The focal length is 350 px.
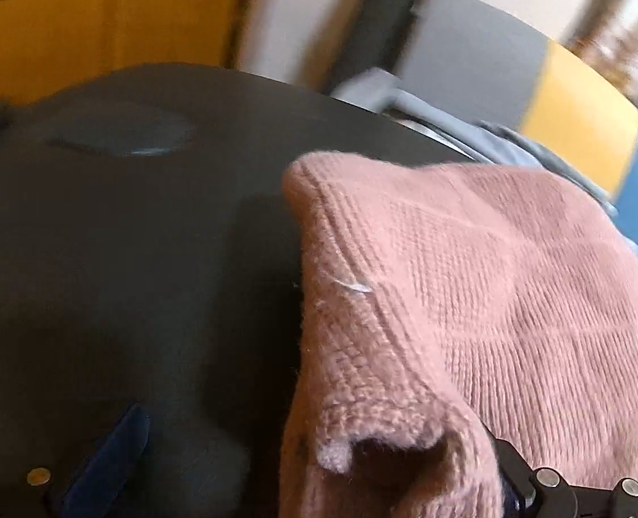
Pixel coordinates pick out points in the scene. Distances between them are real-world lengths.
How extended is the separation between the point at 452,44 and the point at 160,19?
29.65 inches

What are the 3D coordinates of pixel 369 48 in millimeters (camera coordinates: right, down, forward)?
(164, -643, 915)

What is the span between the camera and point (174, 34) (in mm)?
672

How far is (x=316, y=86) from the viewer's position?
48.22 inches

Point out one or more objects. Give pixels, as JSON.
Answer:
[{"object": "dark round table", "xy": [63, 271]}]

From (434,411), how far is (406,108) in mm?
828

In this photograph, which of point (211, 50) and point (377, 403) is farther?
point (211, 50)

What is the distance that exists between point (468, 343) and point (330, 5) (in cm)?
131.7

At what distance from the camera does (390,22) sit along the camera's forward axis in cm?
86.4

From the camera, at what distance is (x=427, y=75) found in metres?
0.86

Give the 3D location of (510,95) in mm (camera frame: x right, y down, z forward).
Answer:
(544, -472, 800)

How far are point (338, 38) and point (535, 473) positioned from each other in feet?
4.43

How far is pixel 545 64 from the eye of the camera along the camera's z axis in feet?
2.39

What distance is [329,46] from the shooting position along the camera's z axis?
112.7cm

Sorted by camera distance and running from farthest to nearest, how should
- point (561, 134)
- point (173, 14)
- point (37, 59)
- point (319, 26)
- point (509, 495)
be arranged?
point (319, 26), point (561, 134), point (173, 14), point (37, 59), point (509, 495)

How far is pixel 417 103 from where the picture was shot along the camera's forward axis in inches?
29.90

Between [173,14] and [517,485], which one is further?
[173,14]

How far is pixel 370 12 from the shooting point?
0.87m
